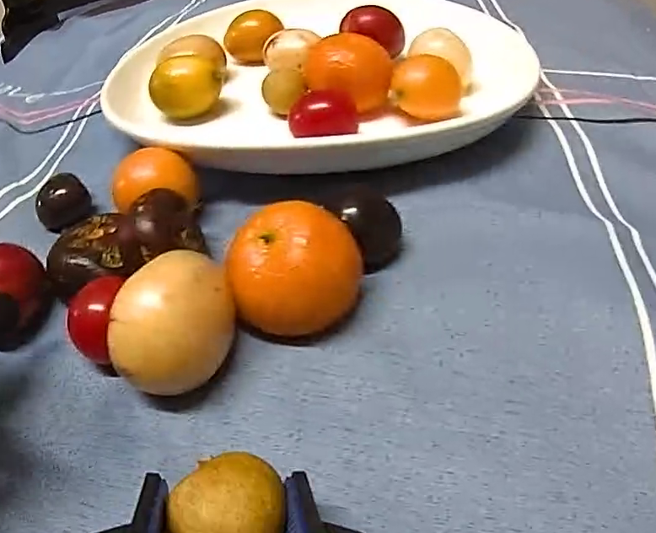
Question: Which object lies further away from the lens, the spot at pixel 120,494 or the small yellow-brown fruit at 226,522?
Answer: spot at pixel 120,494

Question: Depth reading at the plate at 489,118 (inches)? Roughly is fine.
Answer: 8

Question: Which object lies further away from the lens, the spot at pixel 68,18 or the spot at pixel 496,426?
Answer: spot at pixel 68,18

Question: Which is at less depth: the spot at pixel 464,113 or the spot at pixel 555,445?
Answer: spot at pixel 555,445

